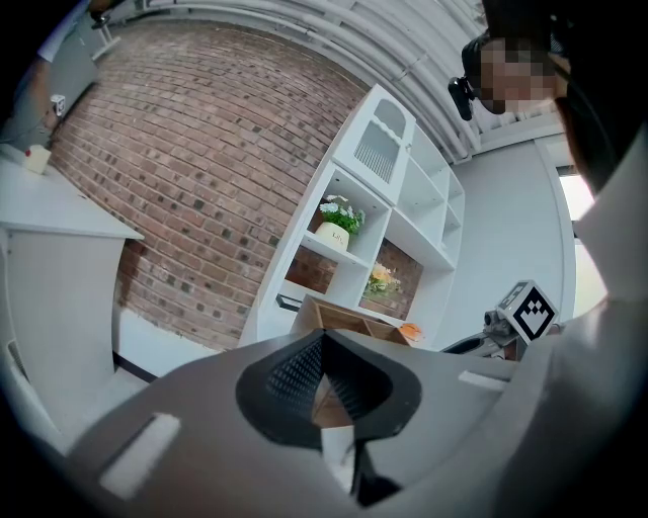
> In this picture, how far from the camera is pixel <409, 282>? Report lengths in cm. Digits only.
109.9
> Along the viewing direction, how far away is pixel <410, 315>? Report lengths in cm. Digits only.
96.7
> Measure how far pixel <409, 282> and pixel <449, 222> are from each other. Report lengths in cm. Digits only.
54.0
